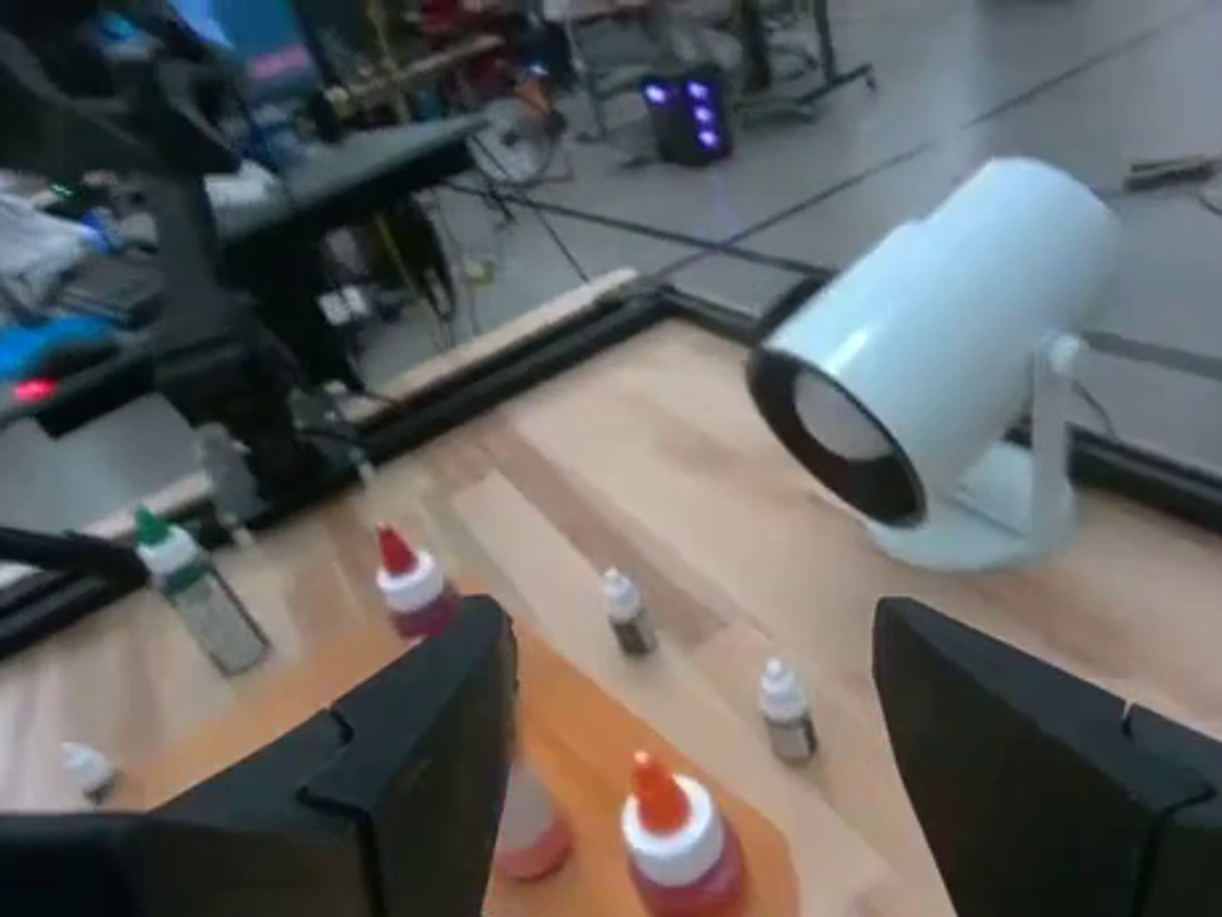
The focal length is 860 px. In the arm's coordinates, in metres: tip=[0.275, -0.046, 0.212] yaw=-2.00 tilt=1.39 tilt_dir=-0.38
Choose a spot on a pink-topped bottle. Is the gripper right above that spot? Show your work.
Pink-topped bottle: at (420, 597)
Spot straight below the gripper: below the image
Offset right in the image: about -0.141 m
Offset up in the image: about 0.222 m
Image right, in the arm's axes = (cos(yaw), sin(yaw)) = (cos(-2.00), sin(-2.00)) = (-0.416, -0.909)
Image up, in the arm's axes = (-sin(yaw), cos(yaw)) = (0.909, -0.416)
Move = offset right * image right + offset up * image up = -0.141 * (-0.416, -0.909) + 0.222 * (0.909, -0.416) = (0.260, 0.036) m
Target = tip + move = (0.275, -0.046) + (0.260, 0.036) = (0.535, -0.010) m
Distance to move = sqrt(0.260^2 + 0.036^2) = 0.262 m
Lined up (within 0.02 m)? 0.262 >= 0.02, so no
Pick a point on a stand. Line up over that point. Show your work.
Stand: at (998, 528)
Spot straight below the gripper: below the image
Offset right in the image: about 0.132 m
Offset up in the image: about 0.275 m
Image right, in the arm's axes = (cos(yaw), sin(yaw)) = (cos(-2.00), sin(-2.00)) = (-0.416, -0.909)
Image up, in the arm's axes = (-sin(yaw), cos(yaw)) = (0.909, -0.416)
Move = offset right * image right + offset up * image up = 0.132 * (-0.416, -0.909) + 0.275 * (0.909, -0.416) = (0.195, -0.234) m
Target = tip + move = (0.275, -0.046) + (0.195, -0.234) = (0.470, -0.280) m
Distance to move = sqrt(0.195^2 + (-0.234)^2) = 0.305 m
Lined up before moving (within 0.02 m)? 0.305 >= 0.02, so no
